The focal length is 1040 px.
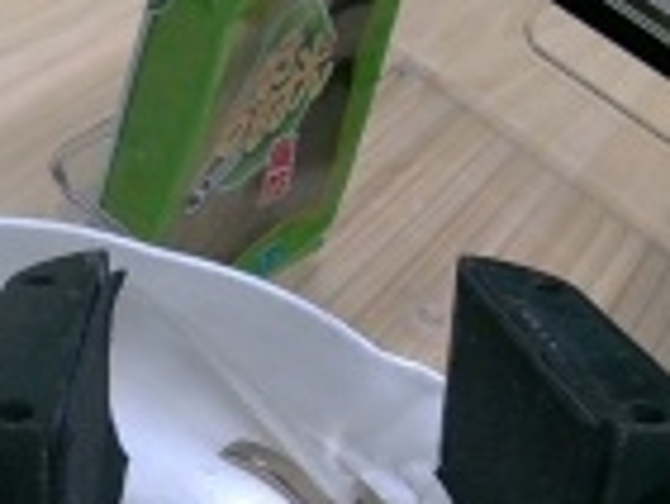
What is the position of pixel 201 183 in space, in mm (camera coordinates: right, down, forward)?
(-30, -15, 234)

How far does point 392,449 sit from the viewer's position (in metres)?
0.181

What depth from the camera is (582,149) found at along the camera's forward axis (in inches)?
18.09

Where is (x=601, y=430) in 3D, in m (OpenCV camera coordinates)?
(0.020, 0.014, 0.082)

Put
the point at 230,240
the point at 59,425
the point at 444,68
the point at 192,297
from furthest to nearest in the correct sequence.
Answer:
the point at 444,68 → the point at 230,240 → the point at 192,297 → the point at 59,425

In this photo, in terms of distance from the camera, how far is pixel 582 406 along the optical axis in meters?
0.085

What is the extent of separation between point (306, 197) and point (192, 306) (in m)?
0.132

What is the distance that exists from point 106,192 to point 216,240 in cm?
5.5

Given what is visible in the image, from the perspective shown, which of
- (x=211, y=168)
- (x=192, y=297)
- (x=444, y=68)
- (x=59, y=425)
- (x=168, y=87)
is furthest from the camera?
(x=444, y=68)

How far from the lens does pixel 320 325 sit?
169 mm

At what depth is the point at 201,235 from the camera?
0.258 m

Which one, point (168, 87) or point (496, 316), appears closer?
point (496, 316)

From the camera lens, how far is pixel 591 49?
52.5 centimetres

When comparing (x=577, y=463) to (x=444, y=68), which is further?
(x=444, y=68)

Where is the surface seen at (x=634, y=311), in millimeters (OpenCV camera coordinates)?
(109, 23, 395)

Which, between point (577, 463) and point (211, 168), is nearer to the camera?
point (577, 463)

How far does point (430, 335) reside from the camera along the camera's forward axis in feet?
1.120

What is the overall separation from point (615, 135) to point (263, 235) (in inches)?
9.48

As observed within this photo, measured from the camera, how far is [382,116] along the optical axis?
0.416 m

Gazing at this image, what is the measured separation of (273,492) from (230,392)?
2.0 centimetres

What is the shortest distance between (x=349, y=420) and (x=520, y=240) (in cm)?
22.7

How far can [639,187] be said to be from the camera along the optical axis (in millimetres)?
457

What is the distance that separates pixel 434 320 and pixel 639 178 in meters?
0.158
